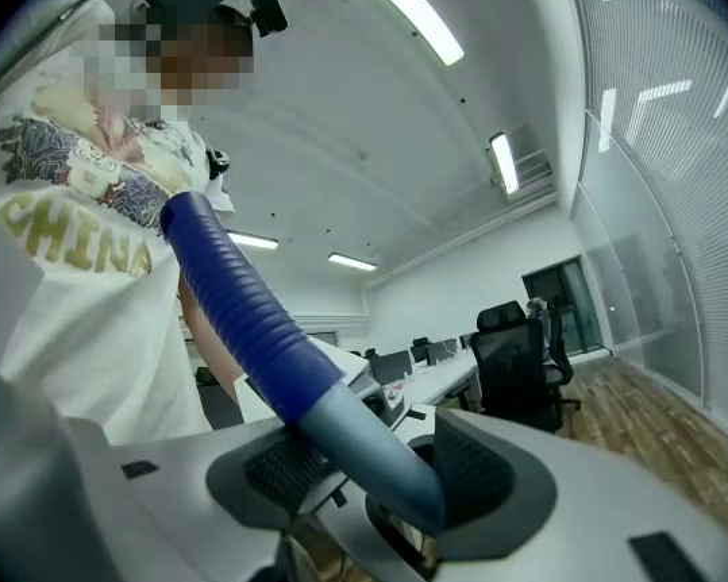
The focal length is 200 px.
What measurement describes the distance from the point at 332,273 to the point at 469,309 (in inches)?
138.30

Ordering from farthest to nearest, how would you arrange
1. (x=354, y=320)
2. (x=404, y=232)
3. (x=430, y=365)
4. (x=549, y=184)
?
(x=354, y=320) > (x=404, y=232) > (x=549, y=184) > (x=430, y=365)

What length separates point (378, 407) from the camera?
11.9 centimetres

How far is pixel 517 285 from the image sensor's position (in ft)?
11.43

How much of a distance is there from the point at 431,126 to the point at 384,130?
0.68m

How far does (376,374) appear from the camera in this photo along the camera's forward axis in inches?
65.75

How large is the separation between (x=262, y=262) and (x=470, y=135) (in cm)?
446.5

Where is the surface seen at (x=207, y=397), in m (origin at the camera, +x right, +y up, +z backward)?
(-1.145, -0.736, -1.159)

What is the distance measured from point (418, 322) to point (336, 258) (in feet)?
8.14

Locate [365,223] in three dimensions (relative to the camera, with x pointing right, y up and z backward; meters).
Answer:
(0.021, 1.392, -4.144)

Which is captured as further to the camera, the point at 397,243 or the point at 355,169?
the point at 397,243

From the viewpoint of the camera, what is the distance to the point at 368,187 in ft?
10.24

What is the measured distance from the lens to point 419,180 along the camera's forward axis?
10.896 feet

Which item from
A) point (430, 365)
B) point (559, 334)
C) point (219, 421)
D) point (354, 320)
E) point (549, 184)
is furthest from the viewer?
point (354, 320)

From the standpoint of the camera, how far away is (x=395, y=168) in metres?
3.03

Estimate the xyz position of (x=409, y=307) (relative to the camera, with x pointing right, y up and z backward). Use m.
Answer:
(1.158, -0.402, -5.048)

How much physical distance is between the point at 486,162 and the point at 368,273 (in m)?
4.00

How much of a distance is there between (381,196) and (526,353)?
3.17 m

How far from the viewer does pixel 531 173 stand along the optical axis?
9.014 ft

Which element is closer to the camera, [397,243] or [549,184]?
[549,184]

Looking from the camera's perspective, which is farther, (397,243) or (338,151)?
(397,243)

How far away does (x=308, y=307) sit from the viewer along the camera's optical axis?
15.309ft

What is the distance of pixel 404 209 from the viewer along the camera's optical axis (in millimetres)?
3819
